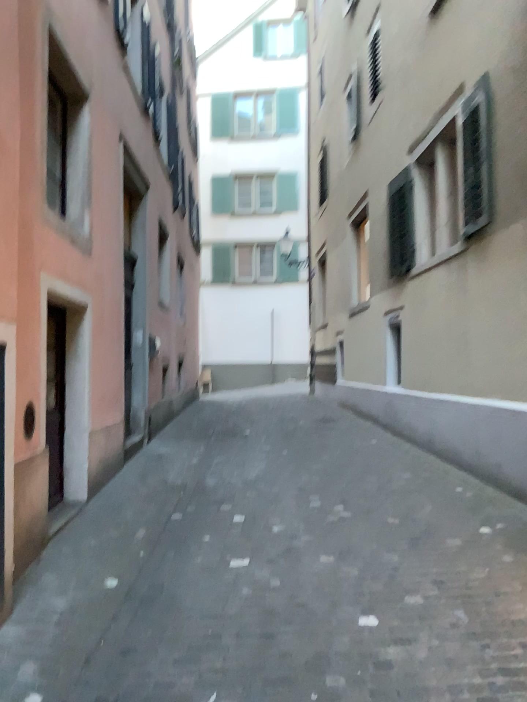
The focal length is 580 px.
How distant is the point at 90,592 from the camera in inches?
126

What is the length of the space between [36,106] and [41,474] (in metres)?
2.27

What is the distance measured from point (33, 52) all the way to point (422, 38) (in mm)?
2117

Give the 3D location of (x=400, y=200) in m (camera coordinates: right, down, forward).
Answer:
(0.77, -0.79, 3.23)

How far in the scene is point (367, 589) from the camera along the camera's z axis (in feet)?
10.5

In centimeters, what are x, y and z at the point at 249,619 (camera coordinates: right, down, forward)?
(-6, 136, 287)

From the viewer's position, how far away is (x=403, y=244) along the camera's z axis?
10.8 ft

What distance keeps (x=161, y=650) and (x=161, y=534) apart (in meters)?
1.58

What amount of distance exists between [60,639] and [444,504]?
3.11m

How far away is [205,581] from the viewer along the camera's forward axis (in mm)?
3352

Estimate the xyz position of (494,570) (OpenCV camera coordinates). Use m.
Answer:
(1.37, 1.34, 3.44)

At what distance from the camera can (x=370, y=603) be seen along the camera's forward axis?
3.03m

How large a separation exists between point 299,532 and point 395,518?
30.1 inches

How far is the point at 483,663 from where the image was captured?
98.0 inches

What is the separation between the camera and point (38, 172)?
334 cm

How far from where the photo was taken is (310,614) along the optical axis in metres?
2.92

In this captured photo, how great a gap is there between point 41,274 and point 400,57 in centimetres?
239

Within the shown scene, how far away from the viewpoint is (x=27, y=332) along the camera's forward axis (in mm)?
3158
